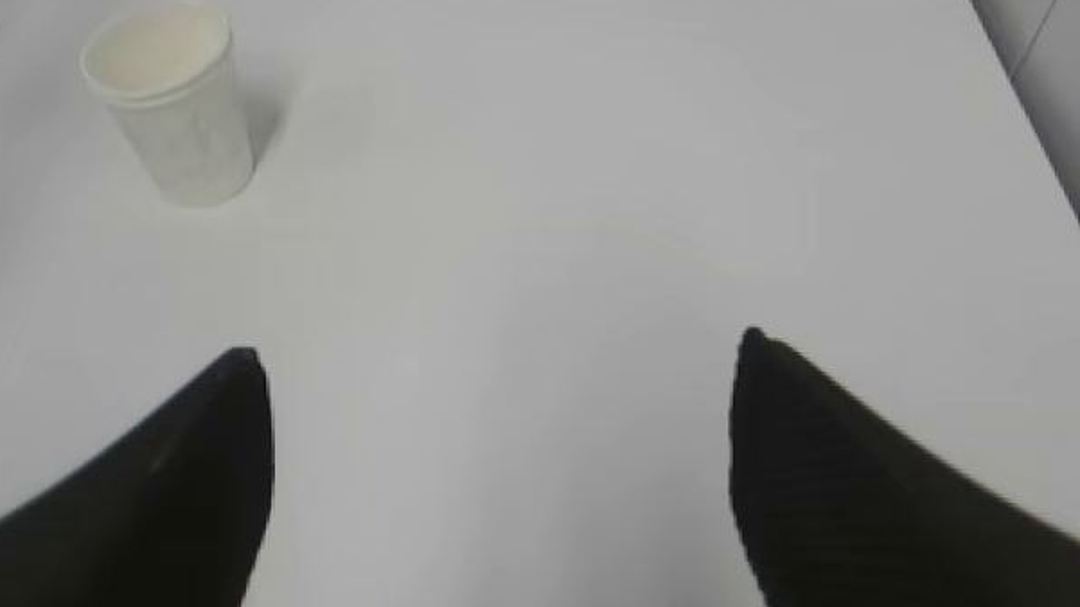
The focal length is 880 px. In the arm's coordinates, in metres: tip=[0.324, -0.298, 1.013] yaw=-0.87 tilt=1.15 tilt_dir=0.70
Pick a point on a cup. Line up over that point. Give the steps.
Cup: at (171, 99)
Where the gripper would land: below the image
Error right in the image ≈ -0.152 m
Error up in the image ≈ 0.264 m
Image right, in the arm's axes = (cos(yaw), sin(yaw)) = (cos(-0.87), sin(-0.87)) = (0.645, -0.764)
Image up, in the arm's axes = (-sin(yaw), cos(yaw)) = (0.764, 0.645)
Move = error right * image right + error up * image up = -0.152 * (0.645, -0.764) + 0.264 * (0.764, 0.645) = (0.104, 0.286) m
Target = tip + move = (0.324, -0.298) + (0.104, 0.286) = (0.428, -0.012) m
Distance to move = sqrt(0.104^2 + 0.286^2) = 0.304 m
Already lined up (within 0.02 m)? 0.304 >= 0.02, so no
